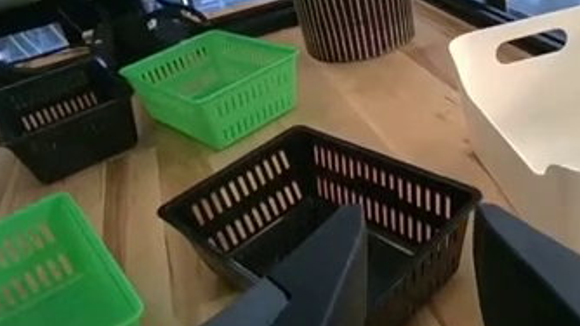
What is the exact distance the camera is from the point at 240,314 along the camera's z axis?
66 millimetres

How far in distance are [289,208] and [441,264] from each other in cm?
13.6

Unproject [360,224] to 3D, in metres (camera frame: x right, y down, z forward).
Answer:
(0.012, 0.010, 0.094)

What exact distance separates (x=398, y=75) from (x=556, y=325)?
507mm

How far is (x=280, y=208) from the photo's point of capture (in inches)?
15.34

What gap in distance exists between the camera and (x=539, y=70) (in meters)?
0.409

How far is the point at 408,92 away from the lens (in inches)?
20.39

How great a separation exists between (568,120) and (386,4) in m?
0.248

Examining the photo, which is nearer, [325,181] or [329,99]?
[325,181]

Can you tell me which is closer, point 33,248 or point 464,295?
point 464,295

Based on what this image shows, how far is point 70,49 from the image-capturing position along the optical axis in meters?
0.856

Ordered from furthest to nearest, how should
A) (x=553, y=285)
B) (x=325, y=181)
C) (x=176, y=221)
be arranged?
(x=325, y=181) → (x=176, y=221) → (x=553, y=285)

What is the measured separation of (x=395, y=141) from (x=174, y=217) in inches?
7.57

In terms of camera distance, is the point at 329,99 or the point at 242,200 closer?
the point at 242,200

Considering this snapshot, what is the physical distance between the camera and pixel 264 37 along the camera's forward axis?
30.00 inches

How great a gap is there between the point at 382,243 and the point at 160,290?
142mm

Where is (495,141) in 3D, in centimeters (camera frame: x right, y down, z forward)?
(12.6, -1.3, 33.3)

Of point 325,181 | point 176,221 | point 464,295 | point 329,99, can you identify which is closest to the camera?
point 464,295

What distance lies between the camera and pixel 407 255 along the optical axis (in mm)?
339

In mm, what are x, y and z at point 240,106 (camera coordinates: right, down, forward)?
(-41, -50, 501)

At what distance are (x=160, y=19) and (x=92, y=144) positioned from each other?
267 millimetres

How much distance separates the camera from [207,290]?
35.9cm

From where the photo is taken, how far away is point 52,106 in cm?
60.1
